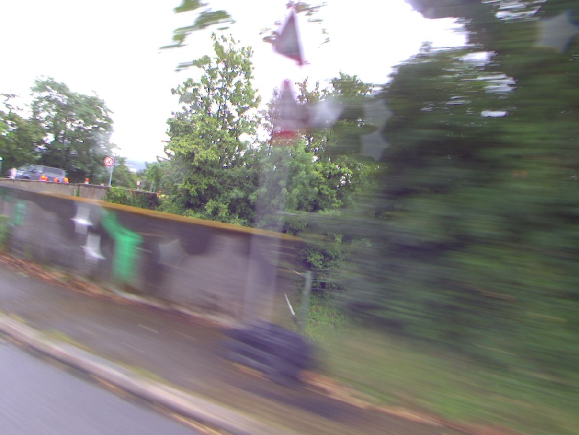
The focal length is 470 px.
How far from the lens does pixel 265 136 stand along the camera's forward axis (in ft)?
101

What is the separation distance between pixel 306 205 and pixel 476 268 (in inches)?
1037

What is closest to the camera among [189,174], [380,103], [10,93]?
[380,103]

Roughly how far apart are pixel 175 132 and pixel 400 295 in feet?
96.1

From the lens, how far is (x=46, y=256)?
673 centimetres

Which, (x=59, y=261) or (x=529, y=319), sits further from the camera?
(x=59, y=261)

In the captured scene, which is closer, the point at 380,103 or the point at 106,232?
the point at 380,103

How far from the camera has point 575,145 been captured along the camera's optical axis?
14.8ft

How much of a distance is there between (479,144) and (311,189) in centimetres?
2580

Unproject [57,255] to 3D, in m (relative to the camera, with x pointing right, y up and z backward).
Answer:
(-3.30, -0.52, -6.60)

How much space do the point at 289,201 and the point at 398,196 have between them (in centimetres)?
2279

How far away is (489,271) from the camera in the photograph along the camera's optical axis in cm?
412

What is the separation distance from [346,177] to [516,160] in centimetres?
3865

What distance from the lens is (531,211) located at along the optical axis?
430 cm

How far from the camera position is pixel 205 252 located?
5436 millimetres

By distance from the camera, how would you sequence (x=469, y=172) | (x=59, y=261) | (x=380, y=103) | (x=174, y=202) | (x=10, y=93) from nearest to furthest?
(x=380, y=103) → (x=469, y=172) → (x=59, y=261) → (x=174, y=202) → (x=10, y=93)

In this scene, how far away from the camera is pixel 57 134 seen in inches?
1769

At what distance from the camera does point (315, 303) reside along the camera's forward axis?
32.2 metres

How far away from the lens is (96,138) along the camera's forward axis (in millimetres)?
46311

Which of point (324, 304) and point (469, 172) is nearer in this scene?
point (469, 172)

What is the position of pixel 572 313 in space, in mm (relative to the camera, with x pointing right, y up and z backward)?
(2628, -856, -4526)

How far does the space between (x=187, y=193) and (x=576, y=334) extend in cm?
2983

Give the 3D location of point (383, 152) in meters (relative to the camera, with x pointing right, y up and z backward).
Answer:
(0.99, 0.66, -5.01)
